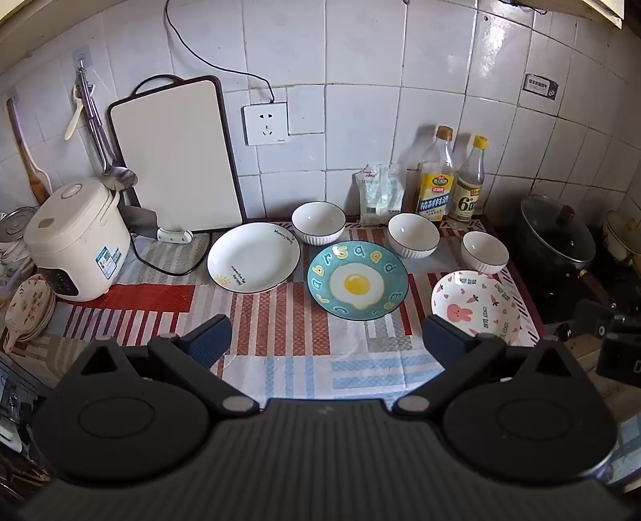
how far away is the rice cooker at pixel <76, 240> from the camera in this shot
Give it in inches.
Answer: The distance from the camera to the rice cooker at pixel <76, 240> is 17.5 inches.
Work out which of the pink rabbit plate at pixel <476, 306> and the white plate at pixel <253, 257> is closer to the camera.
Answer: Between the pink rabbit plate at pixel <476, 306> and the white plate at pixel <253, 257>, the one more in the foreground is the pink rabbit plate.
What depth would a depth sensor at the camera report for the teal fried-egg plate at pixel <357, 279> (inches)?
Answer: The teal fried-egg plate at pixel <357, 279> has a depth from the camera of 23.4 inches.
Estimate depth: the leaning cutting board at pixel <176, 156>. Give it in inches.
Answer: Relative to the camera, the leaning cutting board at pixel <176, 156> sits at a depth of 22.0 inches.
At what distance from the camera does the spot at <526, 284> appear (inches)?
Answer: Seen from the camera, the spot at <526, 284> lies at a depth of 24.3 inches.
